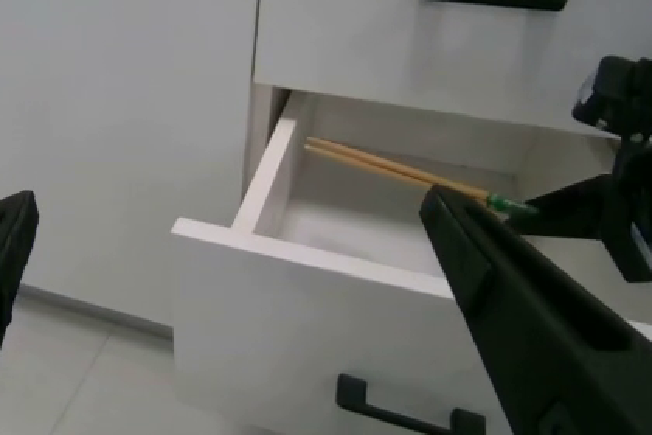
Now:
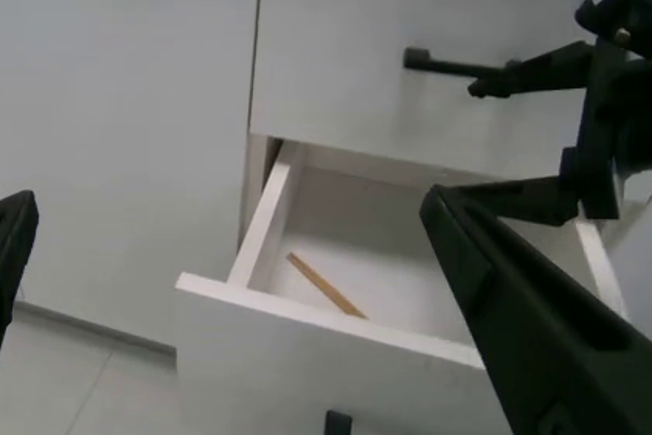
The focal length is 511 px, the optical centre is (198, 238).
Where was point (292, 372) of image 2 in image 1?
[301, 325]
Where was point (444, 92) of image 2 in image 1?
[465, 26]
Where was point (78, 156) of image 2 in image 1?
[72, 117]
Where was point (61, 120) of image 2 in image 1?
[53, 77]
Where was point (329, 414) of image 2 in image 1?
[342, 377]
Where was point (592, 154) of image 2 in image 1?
moved
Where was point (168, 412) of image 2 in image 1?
[166, 398]
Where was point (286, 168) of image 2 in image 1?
[292, 123]
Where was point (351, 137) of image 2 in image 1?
[363, 85]
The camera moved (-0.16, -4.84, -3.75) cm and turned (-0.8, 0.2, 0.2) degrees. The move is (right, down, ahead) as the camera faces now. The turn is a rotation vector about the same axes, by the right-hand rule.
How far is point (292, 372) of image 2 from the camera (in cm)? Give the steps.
Same point in image 1: (301, 325)
Lens distortion: small
Corrected for the turn = (301, 325) rotated by (0.8, -0.2, -0.2) degrees = (299, 317)
Disparity in y = 317 − 372 = -55 px
Pixels from centre = 317 − 238 = 79 px
Depth = (focal length × move down − pixels from centre × move ahead) ÷ disparity = (511 × (-4.84) − 79 × (-3.75)) ÷ (-55) = (-2473.24 − (-296.25)) ÷ (-55) = -2176.99 ÷ (-55) = 39.6 cm
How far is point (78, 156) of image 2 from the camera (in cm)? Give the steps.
Same point in image 1: (72, 117)
Lens distortion: small
Corrected for the turn = (72, 117) rotated by (0.8, -0.2, -0.2) degrees = (69, 110)
Disparity in y = 110 − 156 = -46 px
Pixels from centre = 110 − 238 = -128 px
Depth = (focal length × move down − pixels from centre × move ahead) ÷ disparity = (511 × (-4.84) − (-128) × (-3.75)) ÷ (-46) = (-2473.24 − 480) ÷ (-46) = -2953.24 ÷ (-46) = 64.2 cm
